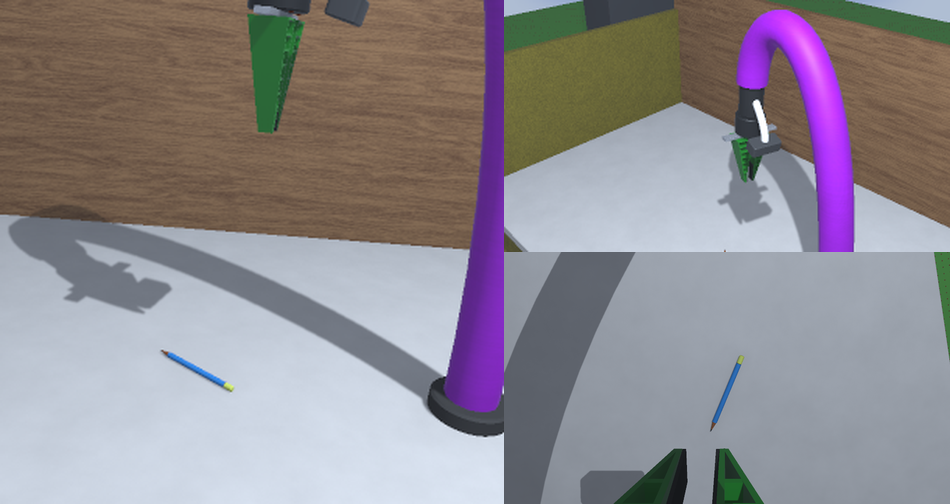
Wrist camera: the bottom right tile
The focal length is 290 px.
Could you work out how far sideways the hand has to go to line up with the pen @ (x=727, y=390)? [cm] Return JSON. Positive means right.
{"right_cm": 1.2}

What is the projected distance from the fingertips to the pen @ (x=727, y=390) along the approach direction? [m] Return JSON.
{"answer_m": 0.281}

